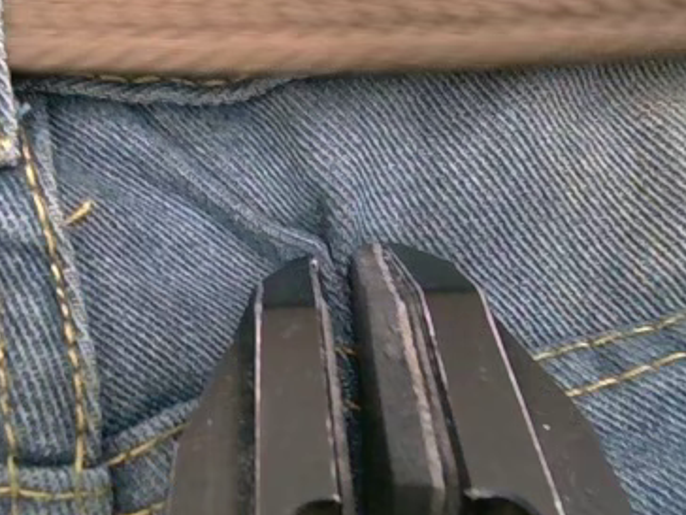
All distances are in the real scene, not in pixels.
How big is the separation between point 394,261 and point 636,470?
0.127 ft

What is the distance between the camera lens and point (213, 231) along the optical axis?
100 millimetres

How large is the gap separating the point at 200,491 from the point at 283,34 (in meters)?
0.06

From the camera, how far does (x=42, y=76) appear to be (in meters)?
0.10

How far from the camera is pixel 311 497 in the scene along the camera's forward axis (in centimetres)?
5.9

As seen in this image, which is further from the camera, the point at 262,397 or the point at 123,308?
the point at 123,308

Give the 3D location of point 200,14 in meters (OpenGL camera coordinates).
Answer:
(-0.019, 0.032, -0.096)

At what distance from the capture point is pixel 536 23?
0.10 meters

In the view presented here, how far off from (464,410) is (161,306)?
4.5 centimetres

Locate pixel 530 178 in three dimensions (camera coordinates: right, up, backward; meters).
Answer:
(0.025, 0.011, -0.101)

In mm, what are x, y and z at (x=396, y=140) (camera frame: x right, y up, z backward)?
(7, 16, -103)

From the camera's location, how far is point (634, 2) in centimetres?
9.6

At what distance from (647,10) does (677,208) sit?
26 mm

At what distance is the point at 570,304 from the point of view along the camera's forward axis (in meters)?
0.10

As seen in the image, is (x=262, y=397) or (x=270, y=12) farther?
(x=270, y=12)

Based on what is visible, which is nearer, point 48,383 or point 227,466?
point 227,466

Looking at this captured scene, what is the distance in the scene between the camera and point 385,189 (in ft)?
0.34

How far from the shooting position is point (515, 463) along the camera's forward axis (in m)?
0.06

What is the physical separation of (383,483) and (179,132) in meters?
0.06

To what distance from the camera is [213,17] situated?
9.6cm

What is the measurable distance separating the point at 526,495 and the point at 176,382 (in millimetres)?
50
